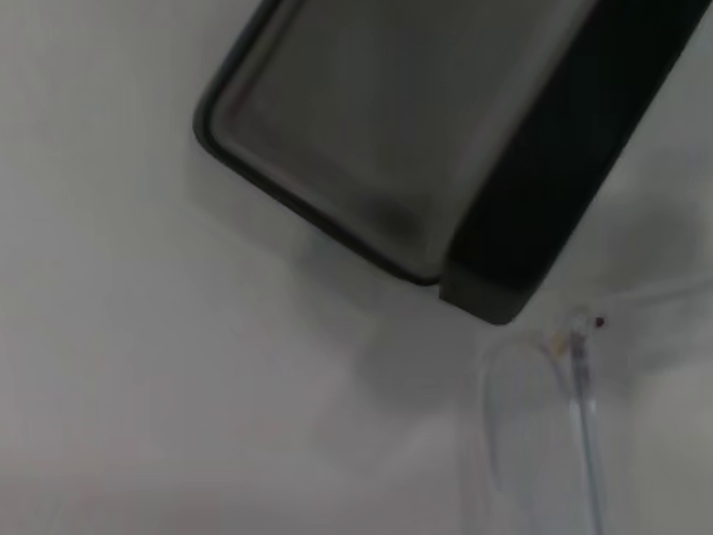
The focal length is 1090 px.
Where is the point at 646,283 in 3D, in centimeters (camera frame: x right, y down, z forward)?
(7.9, 0.4, 30.0)

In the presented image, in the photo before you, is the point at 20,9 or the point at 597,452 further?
the point at 597,452

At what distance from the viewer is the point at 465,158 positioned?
10.79 inches

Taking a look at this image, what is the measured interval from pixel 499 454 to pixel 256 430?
6.6 centimetres

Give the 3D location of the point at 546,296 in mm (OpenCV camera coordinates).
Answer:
(50, 8, 291)

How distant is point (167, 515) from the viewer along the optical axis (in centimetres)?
26.0

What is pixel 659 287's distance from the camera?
302 mm

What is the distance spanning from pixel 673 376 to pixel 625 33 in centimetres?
13.3

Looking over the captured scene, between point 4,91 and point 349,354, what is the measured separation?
0.333 ft

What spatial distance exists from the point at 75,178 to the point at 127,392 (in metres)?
0.051

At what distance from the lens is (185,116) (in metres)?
0.254

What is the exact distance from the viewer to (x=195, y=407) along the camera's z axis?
260 millimetres

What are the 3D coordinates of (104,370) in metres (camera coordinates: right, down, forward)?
(-0.058, 0.024, 0.252)

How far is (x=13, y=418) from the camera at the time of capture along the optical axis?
0.246 m

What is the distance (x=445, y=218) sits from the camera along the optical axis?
0.273 m

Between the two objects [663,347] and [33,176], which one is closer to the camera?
[33,176]

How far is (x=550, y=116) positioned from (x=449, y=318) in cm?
9.2

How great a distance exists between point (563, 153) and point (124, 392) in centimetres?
11.7

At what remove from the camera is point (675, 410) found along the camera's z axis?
30.6 centimetres

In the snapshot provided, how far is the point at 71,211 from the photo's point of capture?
0.247m
